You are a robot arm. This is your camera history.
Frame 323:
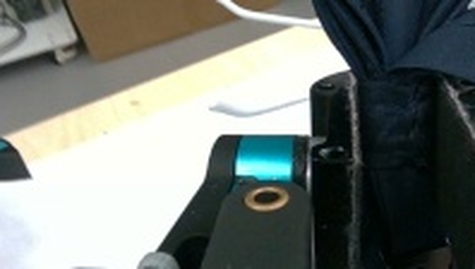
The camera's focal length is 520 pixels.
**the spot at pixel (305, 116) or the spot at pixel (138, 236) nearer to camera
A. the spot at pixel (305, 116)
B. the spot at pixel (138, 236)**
B

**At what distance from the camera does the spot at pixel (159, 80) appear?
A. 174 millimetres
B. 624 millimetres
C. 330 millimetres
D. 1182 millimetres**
B

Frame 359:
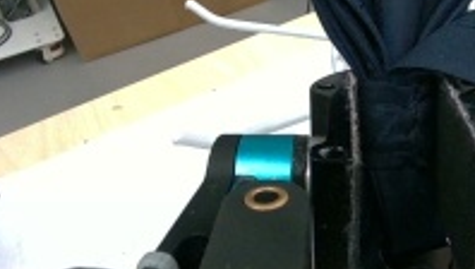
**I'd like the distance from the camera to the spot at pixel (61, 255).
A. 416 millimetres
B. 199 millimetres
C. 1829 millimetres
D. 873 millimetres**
A

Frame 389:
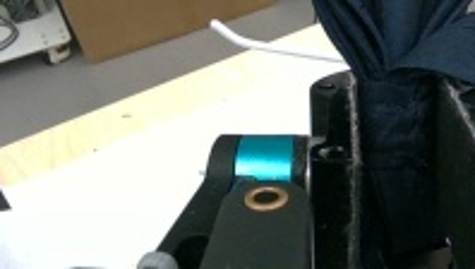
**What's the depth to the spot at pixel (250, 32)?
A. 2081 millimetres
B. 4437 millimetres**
A

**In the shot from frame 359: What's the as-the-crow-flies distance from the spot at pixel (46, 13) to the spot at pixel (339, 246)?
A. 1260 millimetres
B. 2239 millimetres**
B

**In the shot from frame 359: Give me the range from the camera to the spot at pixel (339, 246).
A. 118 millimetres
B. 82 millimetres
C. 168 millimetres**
B

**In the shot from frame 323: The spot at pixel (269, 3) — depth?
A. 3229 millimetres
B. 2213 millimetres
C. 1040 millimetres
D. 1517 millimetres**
B

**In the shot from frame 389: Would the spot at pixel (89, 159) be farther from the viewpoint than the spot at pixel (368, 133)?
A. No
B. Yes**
B

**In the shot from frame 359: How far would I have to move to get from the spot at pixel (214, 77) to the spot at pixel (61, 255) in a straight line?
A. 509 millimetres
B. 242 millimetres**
B

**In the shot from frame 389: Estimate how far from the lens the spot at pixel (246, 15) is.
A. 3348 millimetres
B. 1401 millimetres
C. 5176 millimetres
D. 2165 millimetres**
D

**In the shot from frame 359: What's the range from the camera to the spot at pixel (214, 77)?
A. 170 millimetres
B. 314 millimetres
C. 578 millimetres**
C

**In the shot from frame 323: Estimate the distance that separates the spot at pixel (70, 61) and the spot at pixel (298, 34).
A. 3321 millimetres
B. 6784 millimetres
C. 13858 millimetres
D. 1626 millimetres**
D

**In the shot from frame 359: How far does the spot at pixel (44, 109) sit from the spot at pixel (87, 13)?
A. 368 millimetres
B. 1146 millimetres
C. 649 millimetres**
A

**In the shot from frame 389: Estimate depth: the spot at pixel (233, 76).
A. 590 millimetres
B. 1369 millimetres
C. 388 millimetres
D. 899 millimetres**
A

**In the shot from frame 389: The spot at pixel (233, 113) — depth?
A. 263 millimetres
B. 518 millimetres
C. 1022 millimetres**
B

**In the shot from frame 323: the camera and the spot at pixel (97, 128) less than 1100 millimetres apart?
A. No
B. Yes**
B

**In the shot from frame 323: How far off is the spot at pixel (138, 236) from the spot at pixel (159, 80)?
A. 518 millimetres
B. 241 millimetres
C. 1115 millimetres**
B

